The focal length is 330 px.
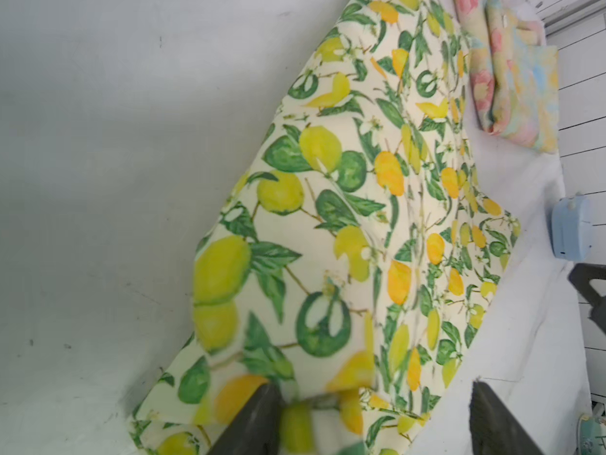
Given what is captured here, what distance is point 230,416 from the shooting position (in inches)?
4.16

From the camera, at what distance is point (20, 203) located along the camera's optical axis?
0.142 meters

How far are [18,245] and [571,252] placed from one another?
56.7cm

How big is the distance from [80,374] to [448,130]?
261mm

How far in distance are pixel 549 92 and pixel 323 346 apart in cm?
52.4

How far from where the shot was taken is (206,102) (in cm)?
17.7

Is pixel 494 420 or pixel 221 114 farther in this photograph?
pixel 221 114

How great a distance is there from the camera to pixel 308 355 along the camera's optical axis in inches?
4.06

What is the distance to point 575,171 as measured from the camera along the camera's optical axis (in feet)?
1.818

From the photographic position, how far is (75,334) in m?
0.148

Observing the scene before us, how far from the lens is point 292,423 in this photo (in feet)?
0.314

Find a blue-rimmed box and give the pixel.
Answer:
[571,227]

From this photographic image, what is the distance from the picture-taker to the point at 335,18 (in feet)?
0.739

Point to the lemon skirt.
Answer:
(364,202)

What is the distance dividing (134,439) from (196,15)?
182 millimetres

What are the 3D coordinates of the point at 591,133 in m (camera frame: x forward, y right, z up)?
(0.529, 0.551, 0.168)

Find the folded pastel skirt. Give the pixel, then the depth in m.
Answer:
[515, 85], 0.341 m

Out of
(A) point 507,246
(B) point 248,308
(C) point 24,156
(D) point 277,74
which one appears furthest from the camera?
(A) point 507,246

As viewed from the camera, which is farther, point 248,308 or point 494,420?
point 248,308

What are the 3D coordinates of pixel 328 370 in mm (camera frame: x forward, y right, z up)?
(101, 9, -40)
